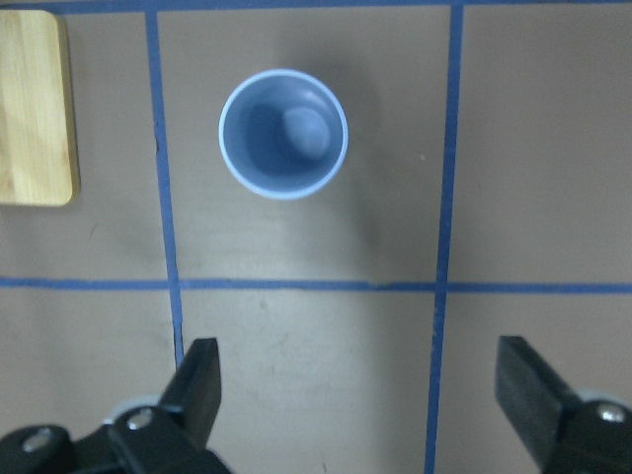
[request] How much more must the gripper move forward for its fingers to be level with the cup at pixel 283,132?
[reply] 240 millimeters forward.
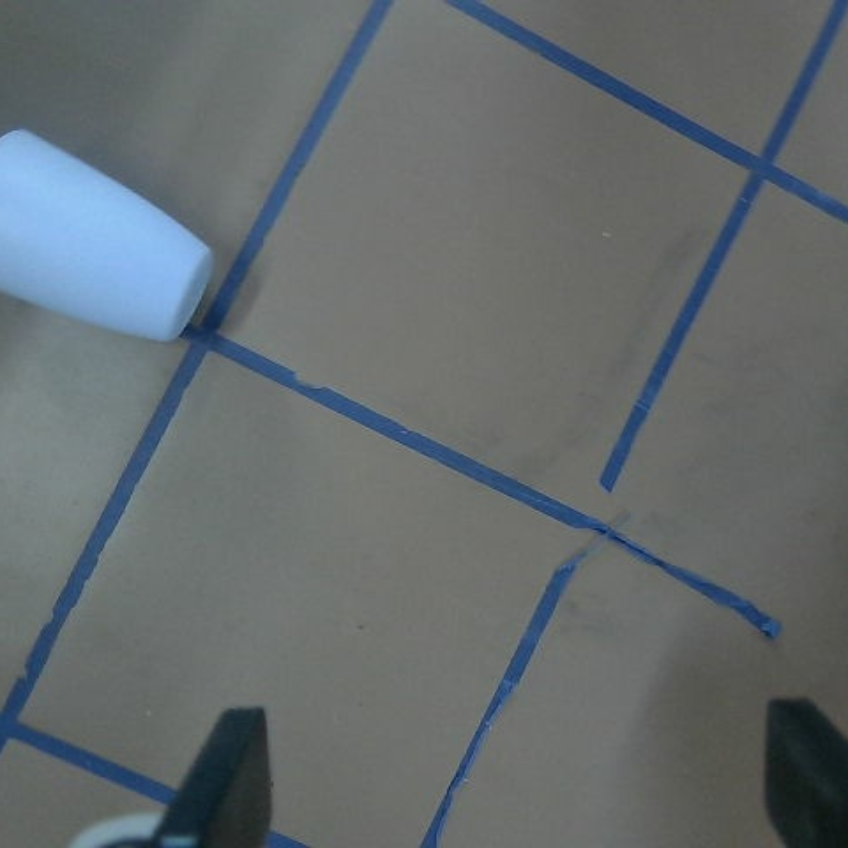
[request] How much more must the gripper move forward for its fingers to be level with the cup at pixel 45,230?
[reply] 233 millimeters forward.
